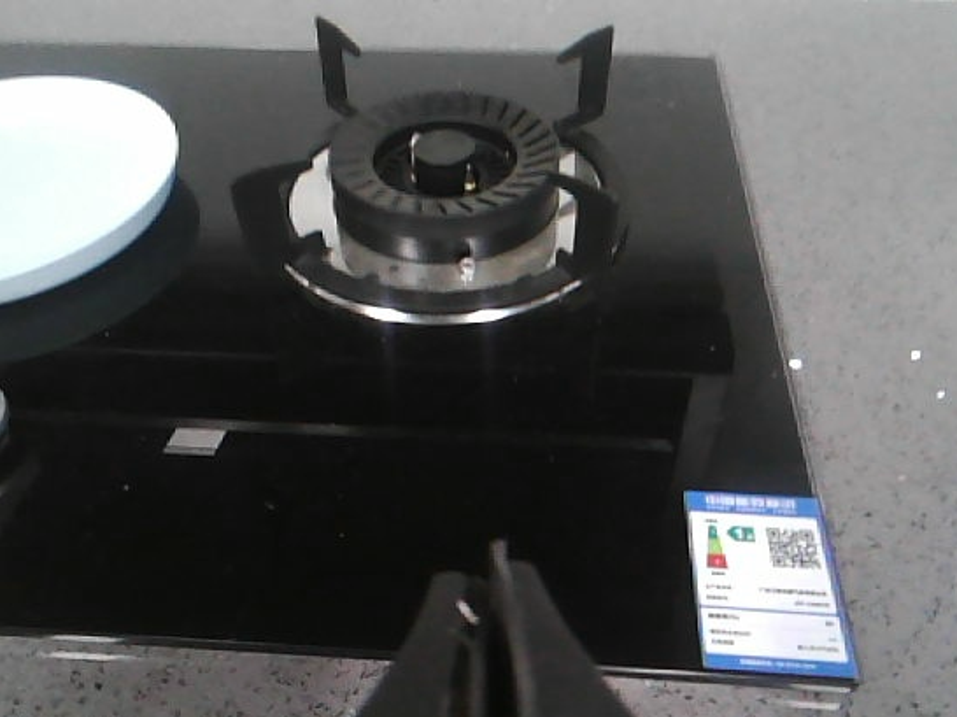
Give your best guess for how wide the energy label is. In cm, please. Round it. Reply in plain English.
Roughly 5 centimetres.
